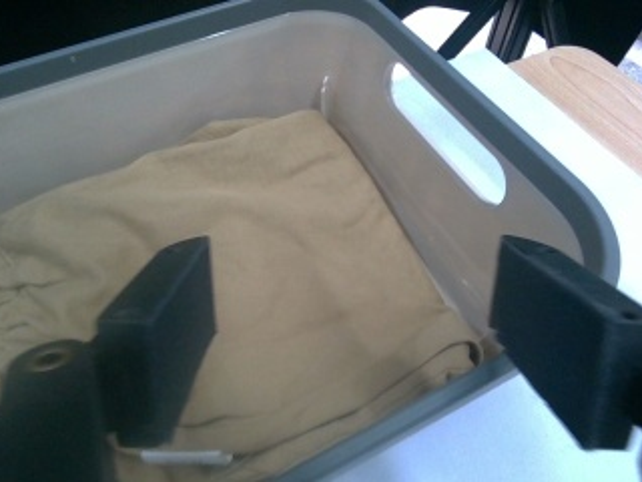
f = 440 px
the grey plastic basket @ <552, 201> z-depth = 0.14 m
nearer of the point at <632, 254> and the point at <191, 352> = the point at <191, 352>
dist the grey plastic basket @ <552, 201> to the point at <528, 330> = 0.07 m
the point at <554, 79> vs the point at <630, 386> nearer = the point at <630, 386>
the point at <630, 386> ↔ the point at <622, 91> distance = 0.34 m
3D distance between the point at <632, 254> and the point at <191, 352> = 0.23 m
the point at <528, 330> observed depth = 0.09 m
